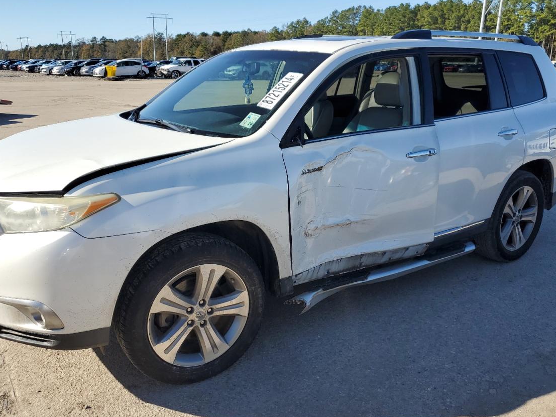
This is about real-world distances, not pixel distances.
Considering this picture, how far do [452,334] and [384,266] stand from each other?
0.62 m

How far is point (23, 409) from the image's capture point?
2605mm

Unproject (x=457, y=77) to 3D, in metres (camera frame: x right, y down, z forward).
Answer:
(1.44, -1.05, 4.18)

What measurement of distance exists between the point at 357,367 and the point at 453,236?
4.82 ft

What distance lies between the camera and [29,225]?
2387 mm

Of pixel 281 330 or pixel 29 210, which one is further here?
pixel 281 330

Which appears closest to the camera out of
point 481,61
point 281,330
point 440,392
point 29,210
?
point 29,210

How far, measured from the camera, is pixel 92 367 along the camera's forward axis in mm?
2976

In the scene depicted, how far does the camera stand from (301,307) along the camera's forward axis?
3751 mm

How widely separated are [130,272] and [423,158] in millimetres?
2095

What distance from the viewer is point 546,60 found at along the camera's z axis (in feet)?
15.7

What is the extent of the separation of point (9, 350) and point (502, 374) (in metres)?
2.97

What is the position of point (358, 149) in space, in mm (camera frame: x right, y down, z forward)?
(498, -367, 3215)

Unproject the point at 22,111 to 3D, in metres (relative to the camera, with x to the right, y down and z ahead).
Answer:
(-8.90, -3.39, 17.69)

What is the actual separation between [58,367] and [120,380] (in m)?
0.41

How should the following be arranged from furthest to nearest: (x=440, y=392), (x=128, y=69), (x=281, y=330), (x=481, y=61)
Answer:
(x=128, y=69), (x=481, y=61), (x=281, y=330), (x=440, y=392)

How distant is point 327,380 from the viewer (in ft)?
9.57

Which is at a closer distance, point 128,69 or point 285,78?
point 285,78

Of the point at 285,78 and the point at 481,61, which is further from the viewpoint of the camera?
the point at 481,61

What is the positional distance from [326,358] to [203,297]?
890 millimetres

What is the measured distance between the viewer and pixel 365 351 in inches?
126

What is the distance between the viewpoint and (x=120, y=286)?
246 cm

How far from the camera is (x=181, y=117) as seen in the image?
140 inches
